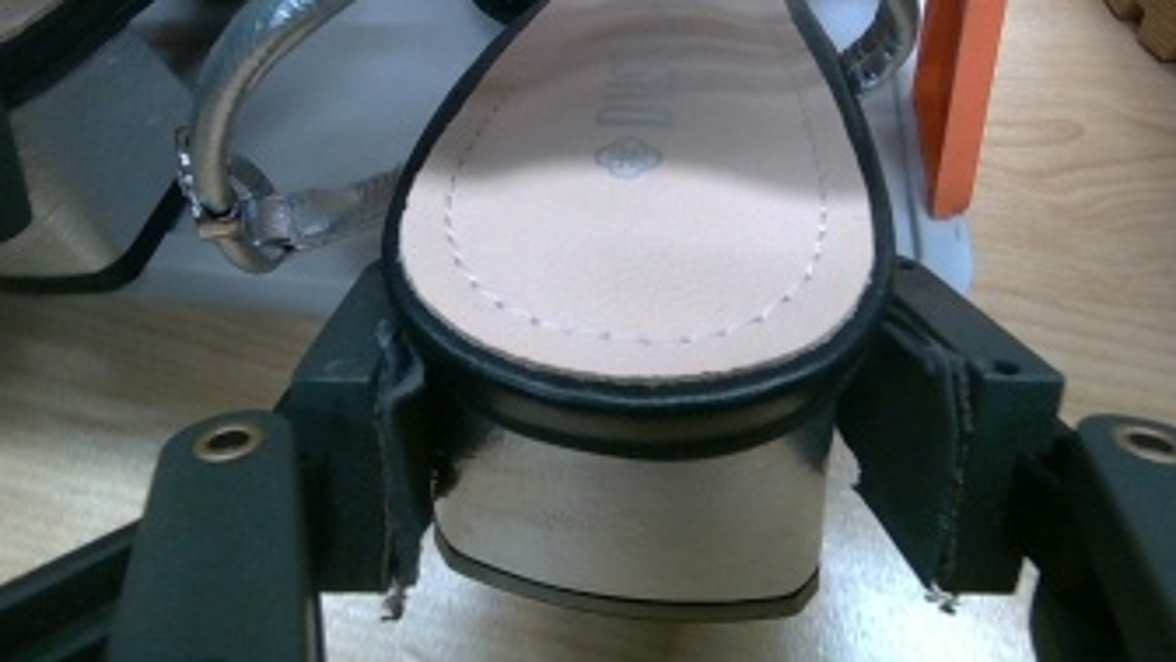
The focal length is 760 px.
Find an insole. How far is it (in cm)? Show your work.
Pixel: (638, 222)
Edge pixels: (416, 175), (849, 139)
Size in the image = √((849 − 416)² + (175 − 139)²) = 434 px
True size ≈ 5.1 cm
Distance from the camera = focal length × true size ÷ size in the image = 760 × 5.1 ÷ 434 = 8.9 cm
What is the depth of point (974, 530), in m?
0.072
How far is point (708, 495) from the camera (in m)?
0.074
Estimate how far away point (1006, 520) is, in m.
0.071
